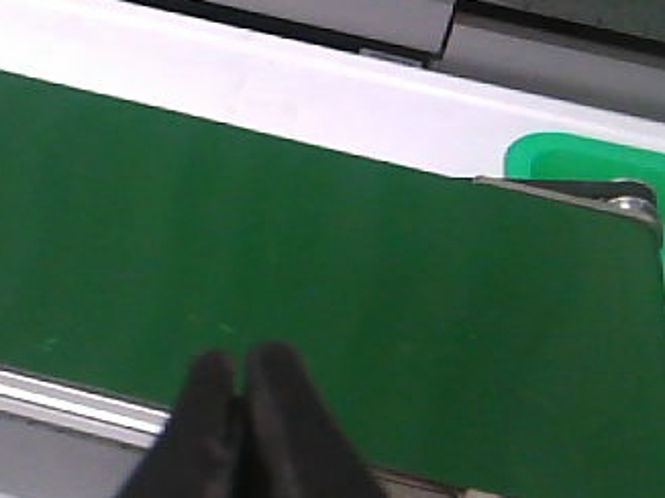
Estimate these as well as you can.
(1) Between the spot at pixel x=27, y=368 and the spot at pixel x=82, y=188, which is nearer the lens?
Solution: the spot at pixel x=27, y=368
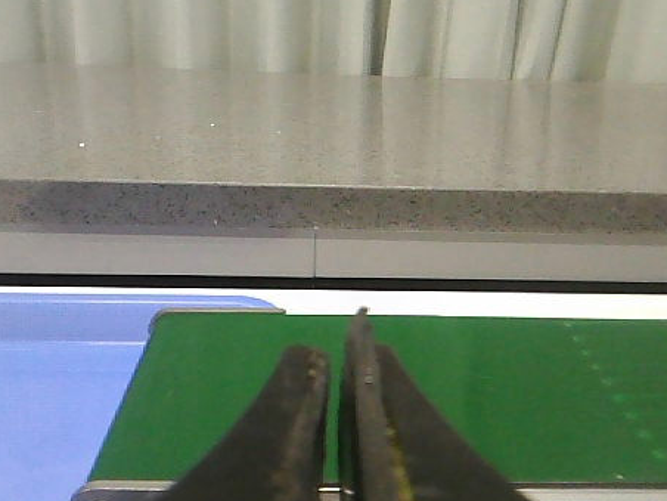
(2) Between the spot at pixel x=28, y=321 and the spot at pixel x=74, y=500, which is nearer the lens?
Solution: the spot at pixel x=74, y=500
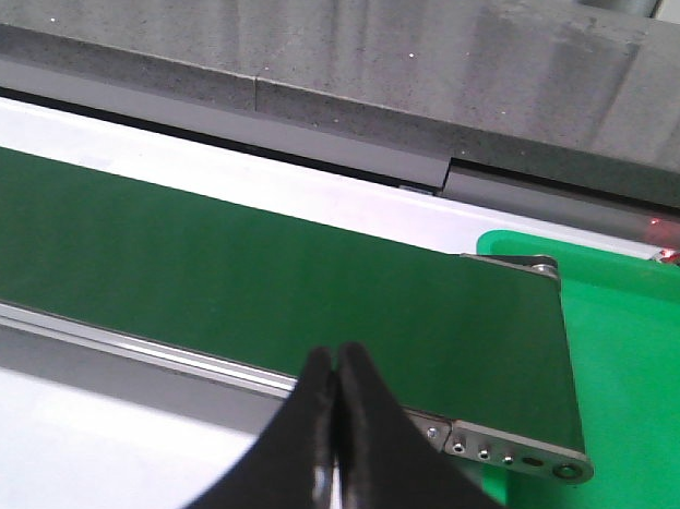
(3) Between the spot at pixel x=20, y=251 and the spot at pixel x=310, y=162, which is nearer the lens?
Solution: the spot at pixel x=20, y=251
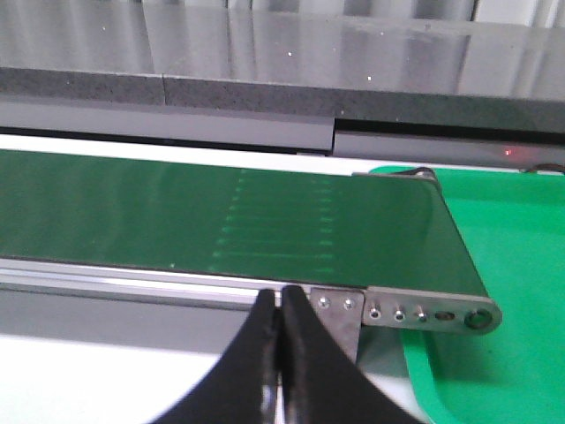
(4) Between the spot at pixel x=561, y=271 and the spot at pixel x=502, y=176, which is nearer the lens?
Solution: the spot at pixel x=561, y=271
